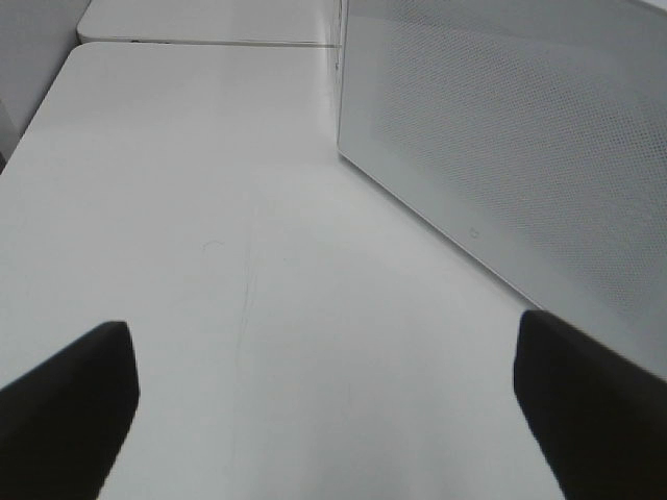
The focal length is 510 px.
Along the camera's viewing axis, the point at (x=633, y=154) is 29.4 cm out.
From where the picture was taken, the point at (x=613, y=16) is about 26.9 cm away.
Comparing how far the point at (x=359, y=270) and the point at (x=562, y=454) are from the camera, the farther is the point at (x=359, y=270).
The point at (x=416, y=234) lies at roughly 47.4 cm from the camera.
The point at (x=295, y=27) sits 72.1 cm from the camera.
